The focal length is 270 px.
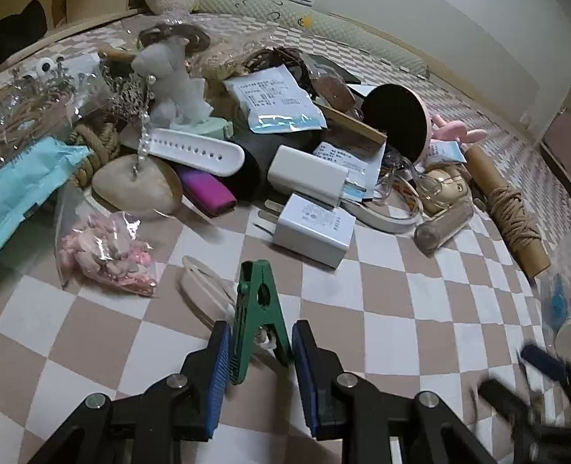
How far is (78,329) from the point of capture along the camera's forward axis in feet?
0.311

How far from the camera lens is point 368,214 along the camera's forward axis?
205mm

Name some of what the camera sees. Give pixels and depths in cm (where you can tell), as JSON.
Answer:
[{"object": "clear tube", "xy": [444, 226]}, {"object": "clear container", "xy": [550, 293]}, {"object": "twine-wrapped cardboard tube", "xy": [506, 209]}, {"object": "checkered blanket", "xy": [395, 293], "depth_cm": 16.7}, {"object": "green plastic clip", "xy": [257, 306], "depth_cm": 10.1}, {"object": "teal packet", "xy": [5, 204]}]

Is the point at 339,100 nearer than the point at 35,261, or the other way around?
the point at 35,261

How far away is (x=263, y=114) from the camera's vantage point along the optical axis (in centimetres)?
19.6

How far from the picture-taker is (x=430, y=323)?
157 millimetres

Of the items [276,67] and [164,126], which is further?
[276,67]

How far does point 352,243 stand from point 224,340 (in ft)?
0.390

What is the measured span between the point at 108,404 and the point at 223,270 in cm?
9.9

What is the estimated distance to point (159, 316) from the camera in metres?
0.117

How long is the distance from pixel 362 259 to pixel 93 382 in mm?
173

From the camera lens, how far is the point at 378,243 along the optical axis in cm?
19.6

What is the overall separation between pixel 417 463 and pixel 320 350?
2.16 inches

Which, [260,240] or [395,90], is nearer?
[260,240]

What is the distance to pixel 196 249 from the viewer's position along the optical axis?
0.153m

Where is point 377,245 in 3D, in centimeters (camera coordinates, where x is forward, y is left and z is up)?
(19.4, -6.8, -0.9)

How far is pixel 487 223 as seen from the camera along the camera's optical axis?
0.913ft

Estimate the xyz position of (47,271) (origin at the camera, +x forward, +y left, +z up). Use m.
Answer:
(0.104, 0.128, -0.018)
